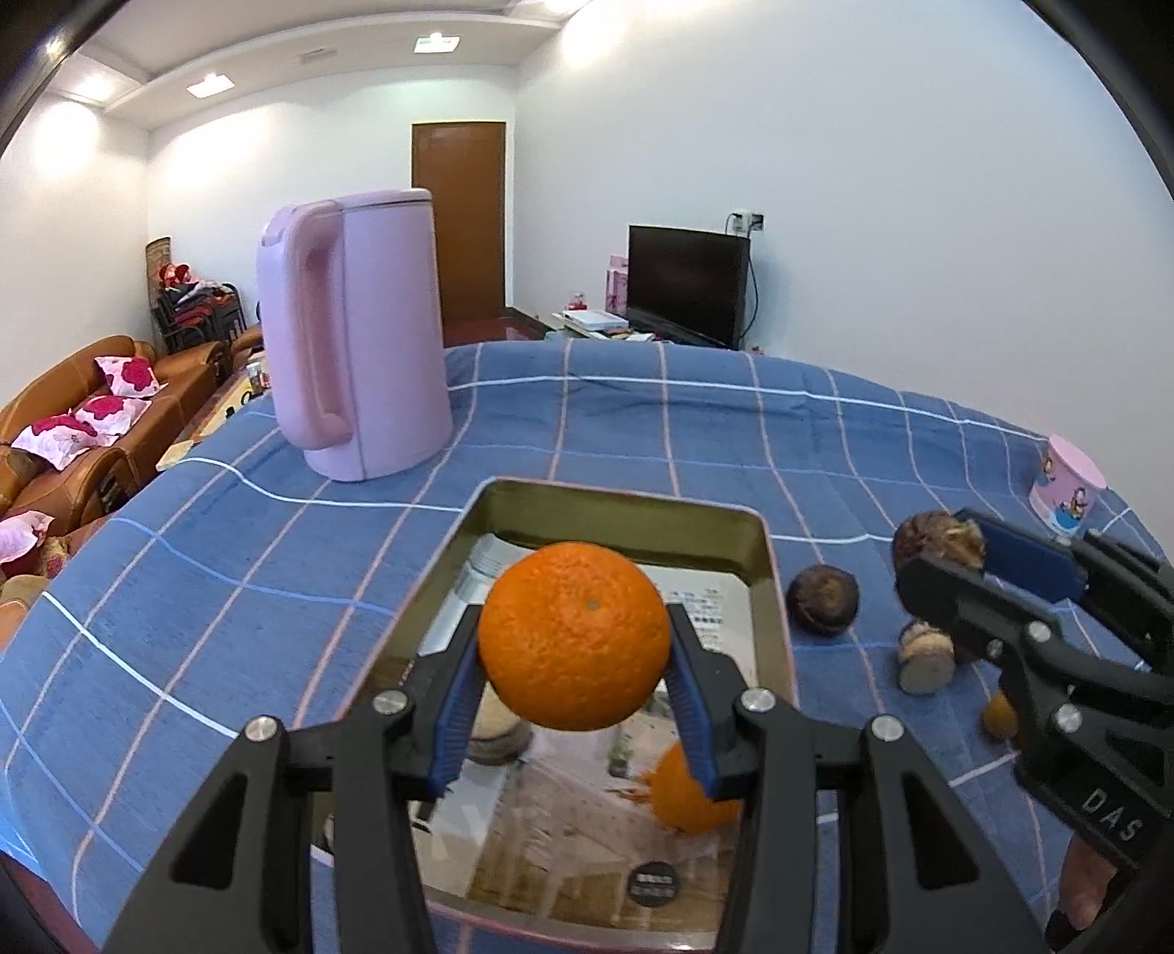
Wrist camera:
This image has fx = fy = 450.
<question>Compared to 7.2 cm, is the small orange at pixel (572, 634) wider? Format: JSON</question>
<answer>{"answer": false}</answer>
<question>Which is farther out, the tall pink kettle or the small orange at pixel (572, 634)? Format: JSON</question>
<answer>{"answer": "tall pink kettle"}</answer>
